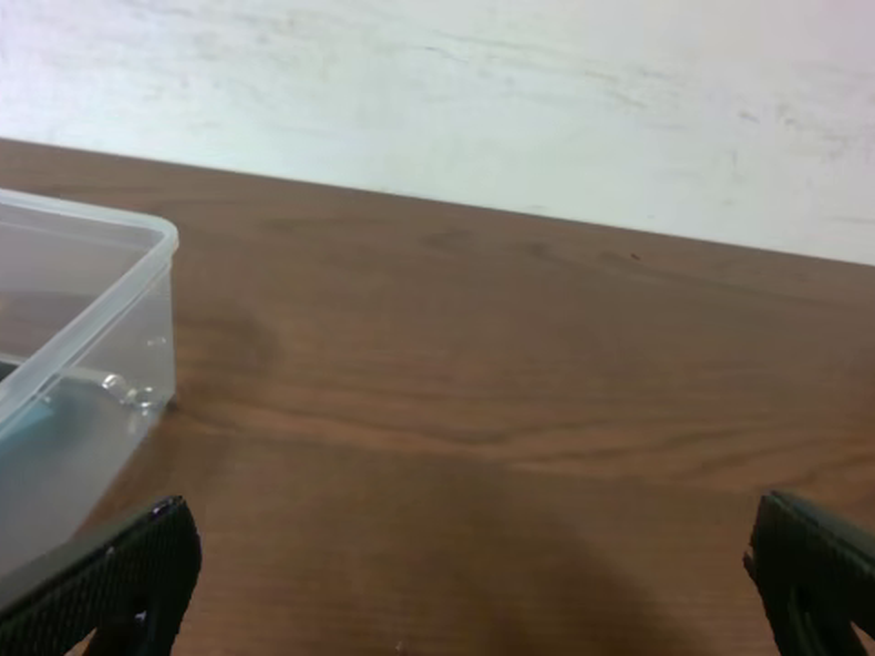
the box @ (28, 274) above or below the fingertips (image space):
above
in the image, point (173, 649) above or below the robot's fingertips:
below
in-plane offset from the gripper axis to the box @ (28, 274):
left by 22.0 cm, then down by 2.8 cm
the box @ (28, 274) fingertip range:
30.3 cm
